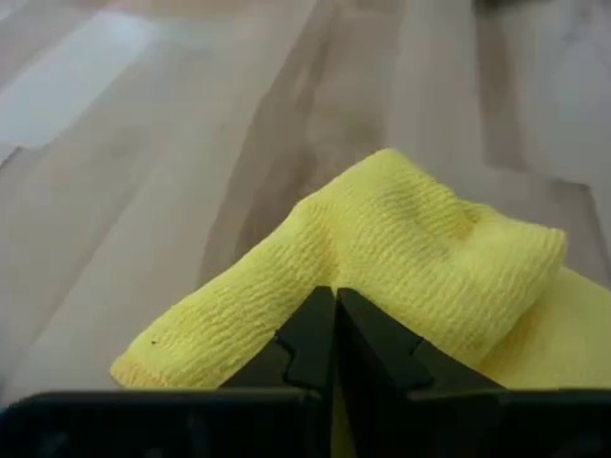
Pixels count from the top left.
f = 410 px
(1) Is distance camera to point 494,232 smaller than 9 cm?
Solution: No
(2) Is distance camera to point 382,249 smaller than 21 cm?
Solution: Yes
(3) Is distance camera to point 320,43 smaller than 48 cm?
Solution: Yes
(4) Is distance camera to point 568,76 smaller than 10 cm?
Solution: No
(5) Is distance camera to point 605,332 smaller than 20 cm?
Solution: Yes
